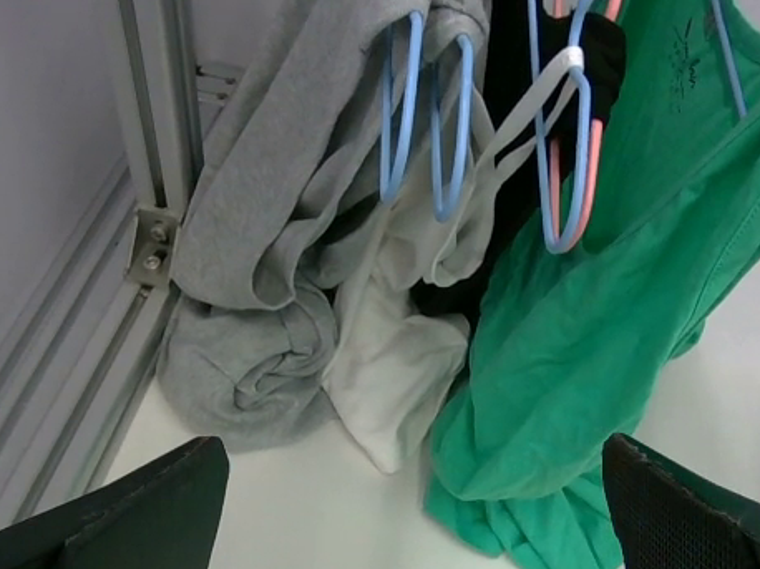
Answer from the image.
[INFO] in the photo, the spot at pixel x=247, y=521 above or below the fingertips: below
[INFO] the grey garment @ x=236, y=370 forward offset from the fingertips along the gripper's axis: 196 mm
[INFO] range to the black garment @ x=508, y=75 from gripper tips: 283 mm
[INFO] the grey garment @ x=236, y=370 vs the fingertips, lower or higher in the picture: higher
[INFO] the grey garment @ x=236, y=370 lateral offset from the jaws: 116 mm to the left
